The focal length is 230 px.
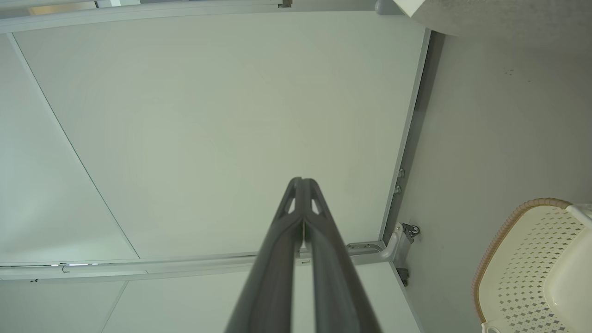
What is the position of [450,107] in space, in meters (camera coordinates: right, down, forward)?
(0.465, -0.171, 0.673)

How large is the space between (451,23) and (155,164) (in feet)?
2.974

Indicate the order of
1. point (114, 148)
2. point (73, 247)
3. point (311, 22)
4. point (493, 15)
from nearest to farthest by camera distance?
point (493, 15) → point (311, 22) → point (114, 148) → point (73, 247)

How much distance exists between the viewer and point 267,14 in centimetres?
61.4

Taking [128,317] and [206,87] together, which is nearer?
[206,87]

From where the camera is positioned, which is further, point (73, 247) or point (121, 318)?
point (73, 247)

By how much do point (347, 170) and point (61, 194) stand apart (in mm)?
1135

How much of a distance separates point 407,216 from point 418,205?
0.359ft

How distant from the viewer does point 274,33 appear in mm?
638

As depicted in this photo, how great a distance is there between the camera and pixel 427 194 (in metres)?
0.815

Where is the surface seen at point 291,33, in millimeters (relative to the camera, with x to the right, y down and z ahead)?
(-12, -370, 641)

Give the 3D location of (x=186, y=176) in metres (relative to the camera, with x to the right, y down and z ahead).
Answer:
(-0.409, 0.045, 0.853)

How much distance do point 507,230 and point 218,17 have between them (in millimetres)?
796

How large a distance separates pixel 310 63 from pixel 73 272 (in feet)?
4.525

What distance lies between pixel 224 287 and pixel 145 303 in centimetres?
30.9

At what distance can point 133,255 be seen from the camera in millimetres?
1059

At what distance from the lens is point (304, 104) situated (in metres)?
0.743

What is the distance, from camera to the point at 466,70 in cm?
60.3

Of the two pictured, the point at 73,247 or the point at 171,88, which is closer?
the point at 171,88

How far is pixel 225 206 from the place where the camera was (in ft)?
3.075

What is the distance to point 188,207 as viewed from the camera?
3.054 feet

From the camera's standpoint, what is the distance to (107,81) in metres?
0.670

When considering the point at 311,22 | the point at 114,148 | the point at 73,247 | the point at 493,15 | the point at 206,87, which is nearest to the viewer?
the point at 493,15
